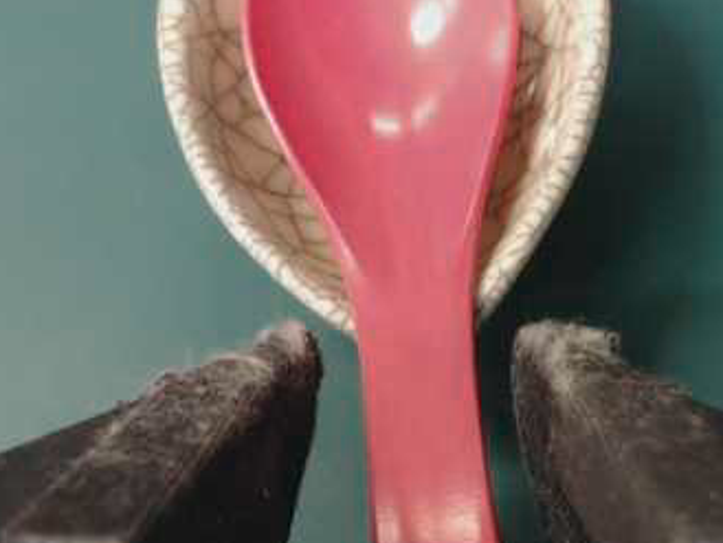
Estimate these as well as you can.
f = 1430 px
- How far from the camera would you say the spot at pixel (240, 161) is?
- 19.9 cm.
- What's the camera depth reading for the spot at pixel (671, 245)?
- 20.2 cm.
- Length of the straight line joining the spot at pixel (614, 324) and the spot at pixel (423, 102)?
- 4.1 cm.
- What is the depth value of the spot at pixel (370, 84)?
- 20.1 cm.
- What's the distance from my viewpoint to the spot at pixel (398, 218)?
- 18.5 cm.
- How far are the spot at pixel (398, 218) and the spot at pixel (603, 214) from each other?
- 3.7 cm.
